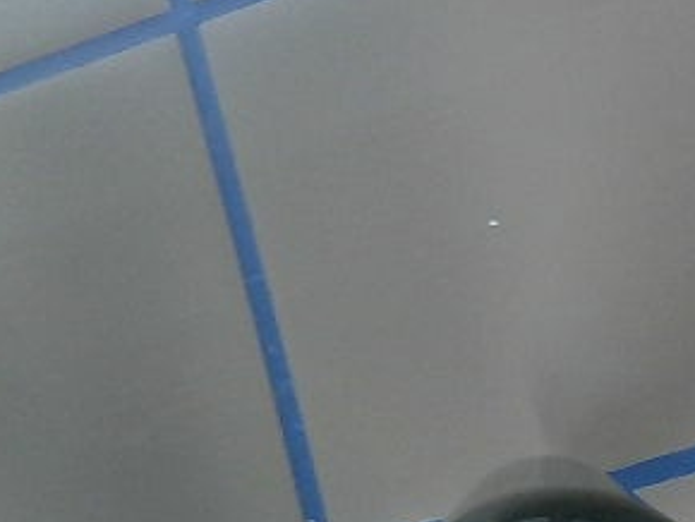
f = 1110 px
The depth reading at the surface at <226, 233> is 19.4 inches.
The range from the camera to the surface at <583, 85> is 18.1 inches.
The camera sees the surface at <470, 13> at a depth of 18.8 inches.
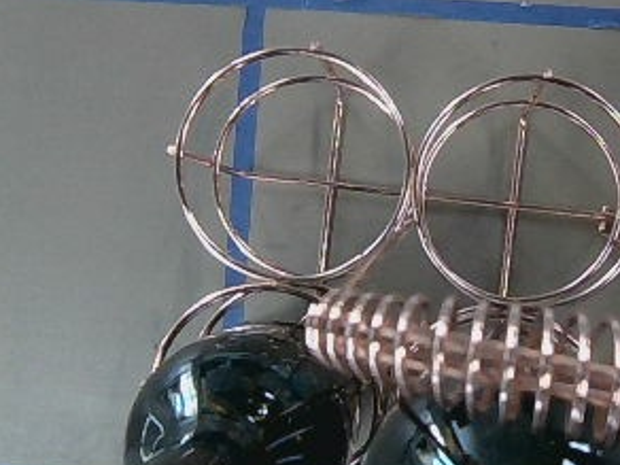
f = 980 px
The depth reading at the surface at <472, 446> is 7.5 inches.
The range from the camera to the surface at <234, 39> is 19.1 inches.
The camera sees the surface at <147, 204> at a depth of 19.4 inches.
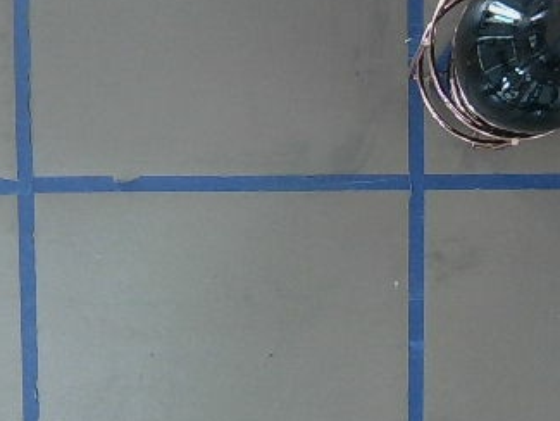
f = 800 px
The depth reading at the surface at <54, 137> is 20.4 inches.
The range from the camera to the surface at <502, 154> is 19.3 inches.
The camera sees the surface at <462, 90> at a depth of 13.9 inches.
